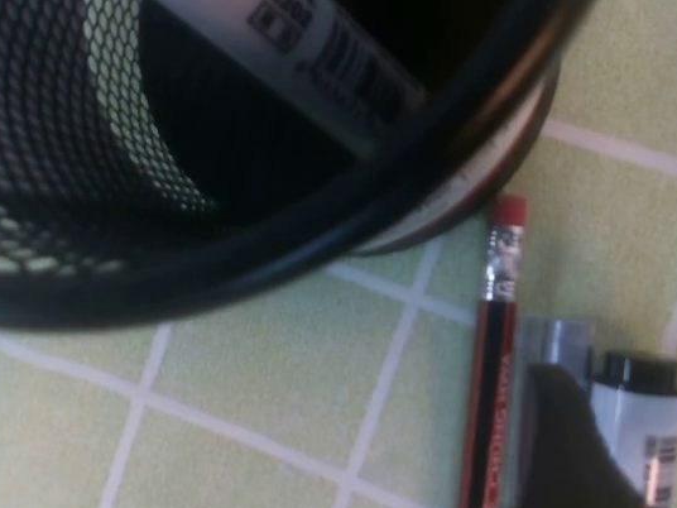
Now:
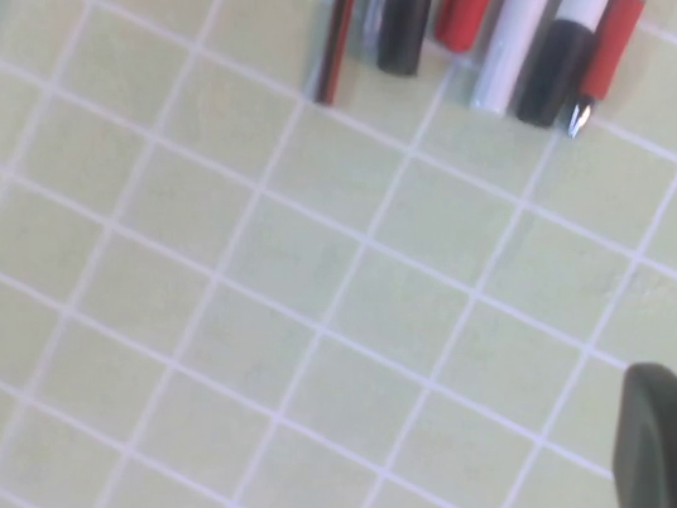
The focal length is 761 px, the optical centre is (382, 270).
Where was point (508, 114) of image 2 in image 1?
out of view
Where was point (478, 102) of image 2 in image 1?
out of view
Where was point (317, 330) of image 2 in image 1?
out of view
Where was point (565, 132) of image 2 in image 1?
out of view
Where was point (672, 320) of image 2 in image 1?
out of view
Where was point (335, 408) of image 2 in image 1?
out of view
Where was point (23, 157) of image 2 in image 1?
out of view
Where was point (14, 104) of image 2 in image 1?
out of view
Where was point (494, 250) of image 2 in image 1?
out of view
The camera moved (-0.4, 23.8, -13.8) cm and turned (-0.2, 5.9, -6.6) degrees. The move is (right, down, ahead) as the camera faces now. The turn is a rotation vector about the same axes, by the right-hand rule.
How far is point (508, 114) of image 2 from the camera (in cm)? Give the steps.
Same point in image 1: out of view, so can't triangulate
Depth by eye: about 29.5 cm
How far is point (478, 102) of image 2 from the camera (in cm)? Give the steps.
Same point in image 1: out of view, so can't triangulate
Depth by eye: about 28.6 cm
